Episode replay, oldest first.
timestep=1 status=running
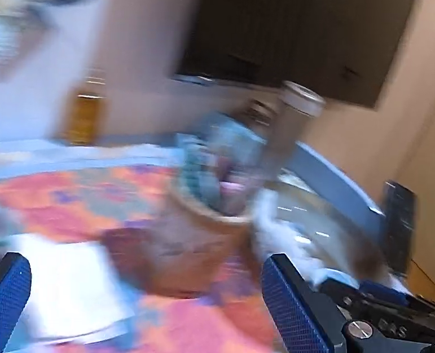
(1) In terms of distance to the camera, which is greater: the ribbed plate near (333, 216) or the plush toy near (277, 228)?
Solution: I'd go with the ribbed plate.
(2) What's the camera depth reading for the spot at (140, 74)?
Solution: The camera is 56.9 cm from the spot at (140, 74).
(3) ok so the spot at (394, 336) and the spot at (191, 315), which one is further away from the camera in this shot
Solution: The spot at (191, 315), by depth.
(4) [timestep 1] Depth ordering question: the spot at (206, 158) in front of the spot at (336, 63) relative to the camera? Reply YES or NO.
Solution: YES
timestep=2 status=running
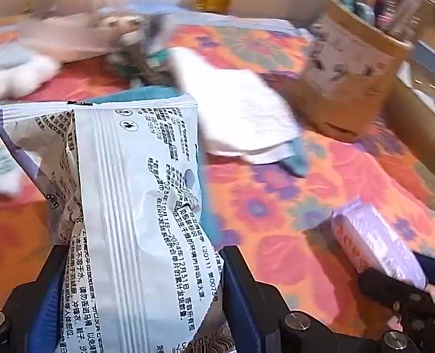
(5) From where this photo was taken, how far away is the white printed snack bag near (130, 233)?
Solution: The depth is 9.9 cm.
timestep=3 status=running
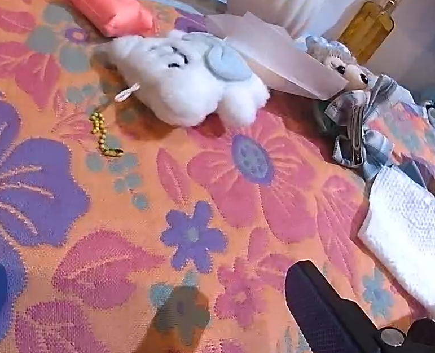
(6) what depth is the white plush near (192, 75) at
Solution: Close to 17.1 cm.
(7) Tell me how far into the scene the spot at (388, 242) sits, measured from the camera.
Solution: It's about 21.9 cm away.
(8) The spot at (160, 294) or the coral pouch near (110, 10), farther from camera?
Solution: The coral pouch near (110, 10) lies farther out.
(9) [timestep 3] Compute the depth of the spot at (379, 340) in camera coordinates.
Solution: Roughly 7.6 cm.
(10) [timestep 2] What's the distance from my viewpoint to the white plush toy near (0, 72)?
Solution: 22.2 cm, roughly.
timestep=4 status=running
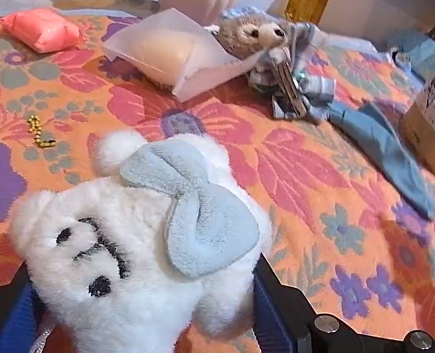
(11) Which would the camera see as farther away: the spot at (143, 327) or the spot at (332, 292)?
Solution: The more distant is the spot at (332, 292).
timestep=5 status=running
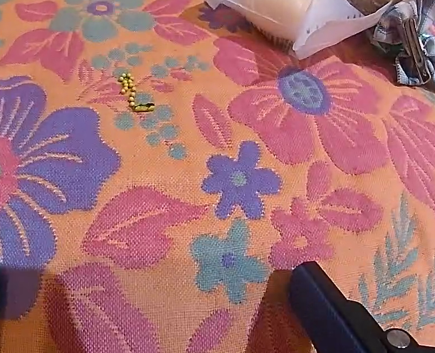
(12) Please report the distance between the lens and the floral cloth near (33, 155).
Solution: Maybe 12.9 cm.
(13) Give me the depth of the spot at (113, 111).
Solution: Estimated at 15.0 cm.
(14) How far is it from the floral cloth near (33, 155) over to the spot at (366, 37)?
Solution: About 23.2 cm.
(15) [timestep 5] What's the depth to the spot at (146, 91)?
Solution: It's about 16.0 cm away.
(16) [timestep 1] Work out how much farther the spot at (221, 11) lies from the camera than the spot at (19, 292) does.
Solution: It's 38.4 cm deeper.
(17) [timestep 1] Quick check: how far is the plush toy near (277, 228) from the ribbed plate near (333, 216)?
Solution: roughly 16.1 cm
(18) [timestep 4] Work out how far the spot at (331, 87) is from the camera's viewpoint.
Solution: 26.6 cm from the camera.
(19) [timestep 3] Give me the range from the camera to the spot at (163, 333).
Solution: Estimated at 12.2 cm.
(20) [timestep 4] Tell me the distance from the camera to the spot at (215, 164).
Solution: Close to 11.1 cm.
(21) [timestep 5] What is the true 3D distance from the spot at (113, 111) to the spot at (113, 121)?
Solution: Somewhere around 0.6 cm.
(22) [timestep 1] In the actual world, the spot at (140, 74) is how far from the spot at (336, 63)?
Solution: Around 50.1 cm.
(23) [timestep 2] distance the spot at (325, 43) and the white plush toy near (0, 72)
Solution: approx 28.8 cm
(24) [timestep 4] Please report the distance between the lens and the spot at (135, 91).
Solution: 23.0 cm, roughly.
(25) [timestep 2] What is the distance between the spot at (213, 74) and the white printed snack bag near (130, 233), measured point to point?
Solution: About 23.6 cm.
